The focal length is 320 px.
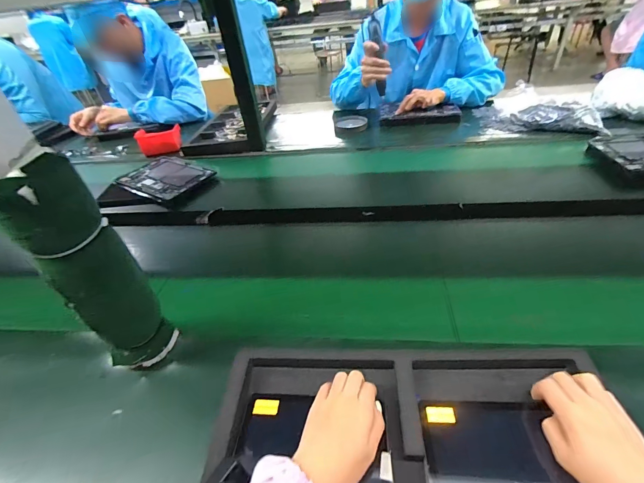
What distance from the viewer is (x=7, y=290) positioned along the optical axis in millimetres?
1063

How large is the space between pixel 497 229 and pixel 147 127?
1.174 meters

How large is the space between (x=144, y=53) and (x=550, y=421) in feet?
4.831

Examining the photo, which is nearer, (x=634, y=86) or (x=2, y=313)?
(x=634, y=86)

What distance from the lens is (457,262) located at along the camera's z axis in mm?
613

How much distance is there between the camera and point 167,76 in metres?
1.211

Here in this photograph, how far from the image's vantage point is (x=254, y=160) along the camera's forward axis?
96.1 centimetres

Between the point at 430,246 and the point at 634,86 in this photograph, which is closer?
the point at 430,246

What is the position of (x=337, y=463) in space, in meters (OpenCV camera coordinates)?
(0.014, 0.203, 0.295)

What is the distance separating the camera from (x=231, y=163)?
0.920m

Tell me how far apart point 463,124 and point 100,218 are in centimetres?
102.3

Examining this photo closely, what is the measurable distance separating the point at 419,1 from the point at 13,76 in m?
1.406

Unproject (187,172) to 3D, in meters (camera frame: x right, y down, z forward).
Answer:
(-0.365, -0.188, 0.878)

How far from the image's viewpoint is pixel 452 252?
616mm

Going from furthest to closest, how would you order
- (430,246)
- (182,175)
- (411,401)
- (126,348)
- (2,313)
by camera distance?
(2,313) → (182,175) → (430,246) → (126,348) → (411,401)

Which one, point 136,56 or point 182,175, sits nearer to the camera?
point 182,175

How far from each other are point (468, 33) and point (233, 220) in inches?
37.83

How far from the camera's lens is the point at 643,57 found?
1194 mm

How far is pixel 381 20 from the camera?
1.060 meters

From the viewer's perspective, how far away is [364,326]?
503 mm

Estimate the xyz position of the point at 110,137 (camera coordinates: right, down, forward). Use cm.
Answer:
(-75.5, -37.1, 115.4)

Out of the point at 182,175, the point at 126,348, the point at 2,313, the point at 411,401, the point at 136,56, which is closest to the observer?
the point at 411,401

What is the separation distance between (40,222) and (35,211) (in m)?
0.012
